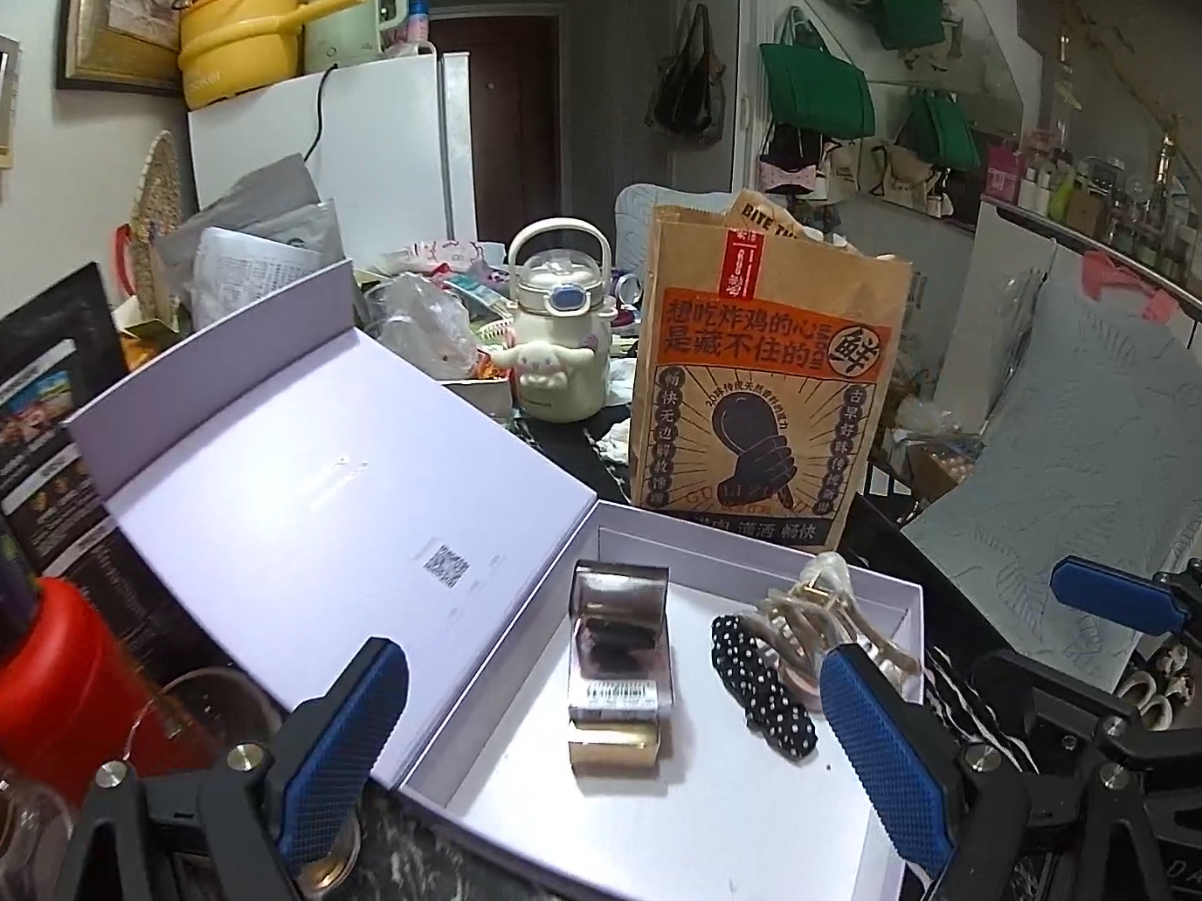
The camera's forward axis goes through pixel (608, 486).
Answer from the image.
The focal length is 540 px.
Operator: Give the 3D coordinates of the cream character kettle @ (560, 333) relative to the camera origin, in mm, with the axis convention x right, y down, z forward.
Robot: [-44, -142, 462]
